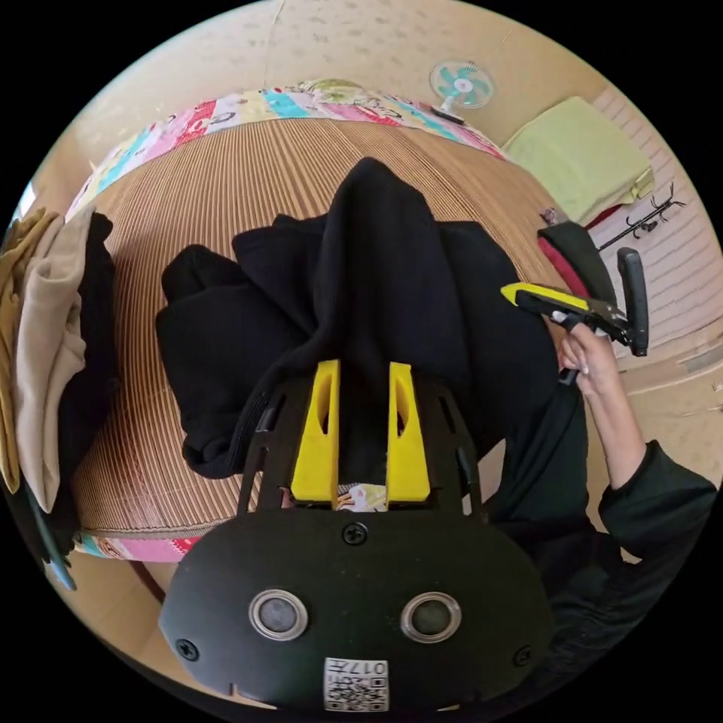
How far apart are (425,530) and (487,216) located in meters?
0.566

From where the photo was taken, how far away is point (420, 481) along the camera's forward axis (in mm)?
65

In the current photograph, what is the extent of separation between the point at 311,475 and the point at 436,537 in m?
0.044

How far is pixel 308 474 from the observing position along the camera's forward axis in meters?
0.066

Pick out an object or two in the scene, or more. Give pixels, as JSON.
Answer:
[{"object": "small fan", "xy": [461, 84]}, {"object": "folded pale yellow-green cloth", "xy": [579, 155]}, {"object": "striped bamboo mat", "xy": [250, 175]}, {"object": "black garment", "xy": [392, 285]}]

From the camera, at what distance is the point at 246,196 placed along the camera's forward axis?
226mm

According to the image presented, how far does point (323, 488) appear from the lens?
62 millimetres

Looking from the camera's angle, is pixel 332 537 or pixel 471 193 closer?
pixel 332 537

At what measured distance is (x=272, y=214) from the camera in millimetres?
228

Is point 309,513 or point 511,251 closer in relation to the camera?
point 309,513

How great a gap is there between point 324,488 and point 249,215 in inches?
12.88

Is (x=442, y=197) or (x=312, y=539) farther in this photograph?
(x=442, y=197)

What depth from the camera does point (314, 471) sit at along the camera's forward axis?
0.219 feet

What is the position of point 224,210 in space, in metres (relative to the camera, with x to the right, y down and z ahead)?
(-0.201, -0.227, 0.213)

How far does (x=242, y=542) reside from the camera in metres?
0.040

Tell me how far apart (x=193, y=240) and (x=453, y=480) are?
35.7 centimetres

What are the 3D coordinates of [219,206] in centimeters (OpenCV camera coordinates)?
(-21.4, -23.9, 21.3)

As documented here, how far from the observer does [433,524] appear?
47 millimetres
